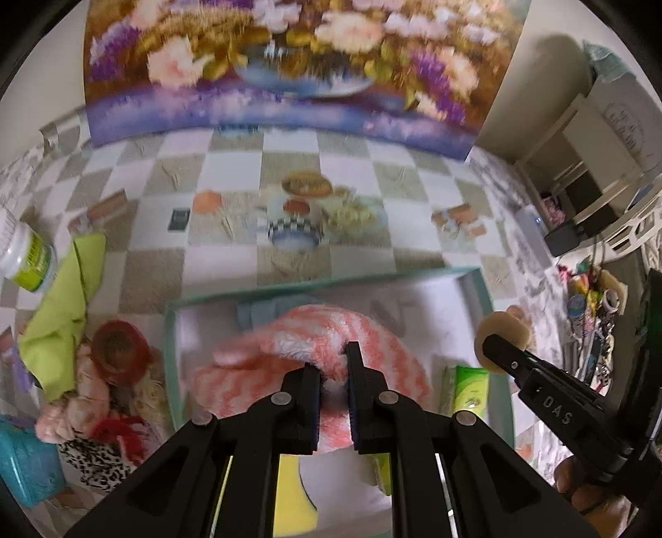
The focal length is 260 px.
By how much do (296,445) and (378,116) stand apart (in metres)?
0.356

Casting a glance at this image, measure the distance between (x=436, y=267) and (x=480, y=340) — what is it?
10.8 centimetres

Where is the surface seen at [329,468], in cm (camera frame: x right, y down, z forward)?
(0.0, 14.8, 16.6)

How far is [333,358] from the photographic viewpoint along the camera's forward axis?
0.112 meters

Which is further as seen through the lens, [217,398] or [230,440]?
[217,398]

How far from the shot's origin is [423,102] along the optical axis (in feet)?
0.867

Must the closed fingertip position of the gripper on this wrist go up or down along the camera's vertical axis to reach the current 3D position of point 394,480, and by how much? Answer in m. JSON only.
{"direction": "down", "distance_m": 0.017}

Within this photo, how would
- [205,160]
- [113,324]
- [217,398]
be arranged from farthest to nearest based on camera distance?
[205,160]
[113,324]
[217,398]

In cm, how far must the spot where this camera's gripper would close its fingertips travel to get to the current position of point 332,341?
1.7

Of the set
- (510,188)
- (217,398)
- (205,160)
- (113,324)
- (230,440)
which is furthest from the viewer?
(510,188)

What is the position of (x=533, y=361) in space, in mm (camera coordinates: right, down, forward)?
(129, 49, 117)

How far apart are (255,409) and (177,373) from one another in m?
0.123

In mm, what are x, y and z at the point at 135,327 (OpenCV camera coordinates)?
(-161, 36, 163)

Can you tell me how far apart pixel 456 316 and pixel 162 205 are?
32.4 centimetres

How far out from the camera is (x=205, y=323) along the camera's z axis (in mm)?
180

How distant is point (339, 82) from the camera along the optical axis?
0.237 meters

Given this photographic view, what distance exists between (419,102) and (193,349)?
15.19 inches

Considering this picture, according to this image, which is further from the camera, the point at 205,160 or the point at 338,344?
the point at 205,160

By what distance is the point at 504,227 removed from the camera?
32.4cm

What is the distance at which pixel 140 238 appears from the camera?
0.627 feet

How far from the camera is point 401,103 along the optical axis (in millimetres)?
266

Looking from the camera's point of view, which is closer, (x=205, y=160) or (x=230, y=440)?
(x=230, y=440)

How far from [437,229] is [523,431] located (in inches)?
11.57

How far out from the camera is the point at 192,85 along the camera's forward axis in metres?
0.199

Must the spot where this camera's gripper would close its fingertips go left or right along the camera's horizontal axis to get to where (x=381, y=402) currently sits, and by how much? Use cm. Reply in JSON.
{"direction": "right", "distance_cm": 1.7}

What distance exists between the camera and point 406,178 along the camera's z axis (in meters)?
0.293

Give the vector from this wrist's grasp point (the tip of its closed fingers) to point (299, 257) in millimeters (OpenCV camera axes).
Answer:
(-27, -58, 93)
